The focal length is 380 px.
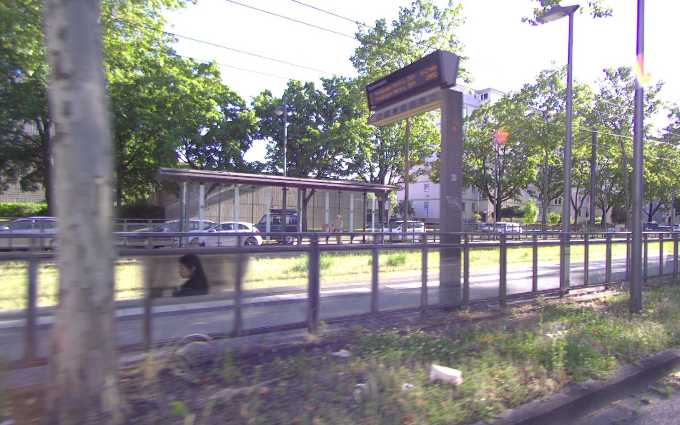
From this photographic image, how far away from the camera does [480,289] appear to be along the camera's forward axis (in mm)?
5687

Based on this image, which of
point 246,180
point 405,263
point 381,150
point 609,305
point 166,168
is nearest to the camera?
point 609,305

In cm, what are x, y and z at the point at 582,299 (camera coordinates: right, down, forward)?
(368, 126, 573)

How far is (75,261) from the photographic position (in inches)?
370

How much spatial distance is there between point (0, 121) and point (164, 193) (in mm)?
12123

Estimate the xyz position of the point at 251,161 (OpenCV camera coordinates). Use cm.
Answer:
(-757, -424, 3257)

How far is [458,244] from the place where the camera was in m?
4.71

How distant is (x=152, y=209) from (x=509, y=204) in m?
45.5

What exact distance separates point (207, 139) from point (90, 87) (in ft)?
89.5

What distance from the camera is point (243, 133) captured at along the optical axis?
2739 cm

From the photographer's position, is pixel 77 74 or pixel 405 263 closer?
pixel 77 74

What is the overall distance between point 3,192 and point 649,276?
5044 cm

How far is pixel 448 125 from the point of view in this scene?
479 centimetres

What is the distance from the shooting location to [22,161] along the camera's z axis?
31800mm

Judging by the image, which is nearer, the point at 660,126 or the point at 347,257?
the point at 347,257

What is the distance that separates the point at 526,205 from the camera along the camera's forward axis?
198ft

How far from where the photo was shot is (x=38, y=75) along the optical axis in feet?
6.32

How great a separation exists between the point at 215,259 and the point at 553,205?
2901 inches

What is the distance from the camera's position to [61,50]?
1925mm

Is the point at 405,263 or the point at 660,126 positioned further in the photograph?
the point at 660,126

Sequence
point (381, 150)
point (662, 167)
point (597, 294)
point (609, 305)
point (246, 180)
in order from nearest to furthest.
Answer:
1. point (609, 305)
2. point (597, 294)
3. point (246, 180)
4. point (381, 150)
5. point (662, 167)

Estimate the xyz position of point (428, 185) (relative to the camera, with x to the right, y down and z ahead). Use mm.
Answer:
(13838, -4067, 59129)

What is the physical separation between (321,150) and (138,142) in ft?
50.9
